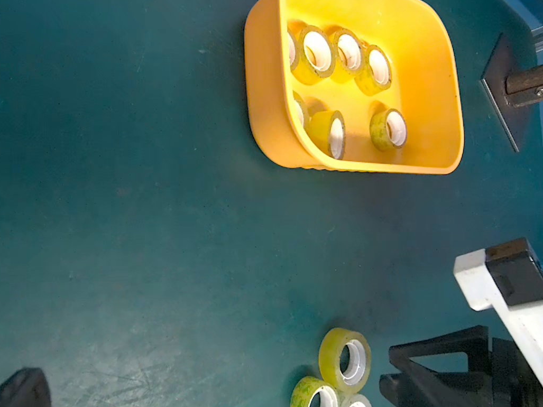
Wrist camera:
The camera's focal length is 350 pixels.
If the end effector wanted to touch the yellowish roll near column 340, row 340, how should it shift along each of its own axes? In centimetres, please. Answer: right 10.0 cm, then down 17.4 cm, then forward 14.4 cm
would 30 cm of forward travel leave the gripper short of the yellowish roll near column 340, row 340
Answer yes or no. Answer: no
